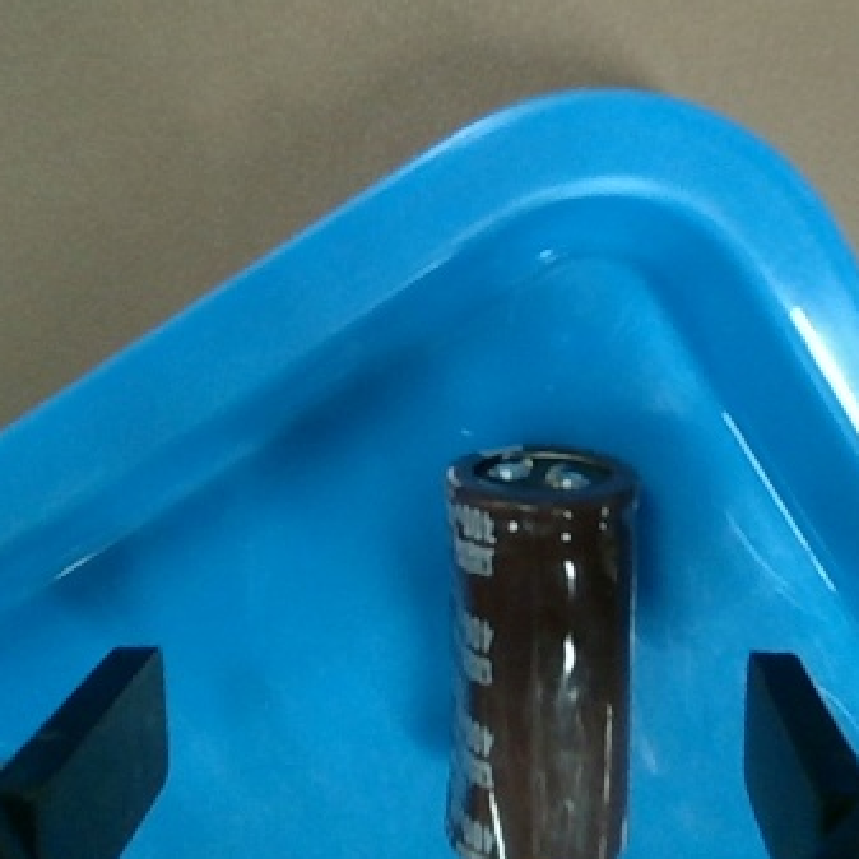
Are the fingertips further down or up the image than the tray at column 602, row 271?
down
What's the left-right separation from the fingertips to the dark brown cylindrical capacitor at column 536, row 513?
0.5 in right
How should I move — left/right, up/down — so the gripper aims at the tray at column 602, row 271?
0.9 in right and 2.8 in up
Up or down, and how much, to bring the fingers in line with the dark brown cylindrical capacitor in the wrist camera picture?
1.6 in up
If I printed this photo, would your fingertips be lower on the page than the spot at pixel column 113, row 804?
no
